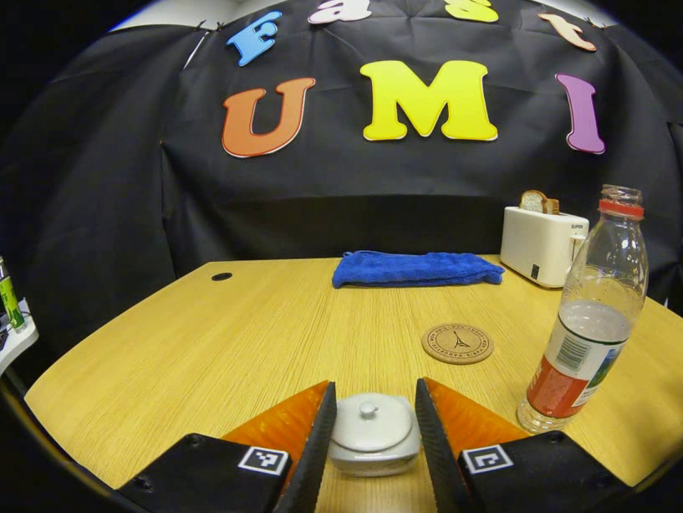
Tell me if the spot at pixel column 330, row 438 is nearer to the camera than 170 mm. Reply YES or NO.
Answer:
YES
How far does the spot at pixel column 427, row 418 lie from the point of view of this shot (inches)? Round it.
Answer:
about 4 in
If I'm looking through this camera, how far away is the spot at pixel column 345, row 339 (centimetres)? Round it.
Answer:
about 34 cm
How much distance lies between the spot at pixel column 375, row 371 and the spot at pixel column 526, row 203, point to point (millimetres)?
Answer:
about 544 mm
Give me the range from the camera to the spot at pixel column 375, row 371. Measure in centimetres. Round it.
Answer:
about 26 cm
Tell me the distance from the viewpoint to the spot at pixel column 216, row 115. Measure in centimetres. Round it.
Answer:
about 72 cm
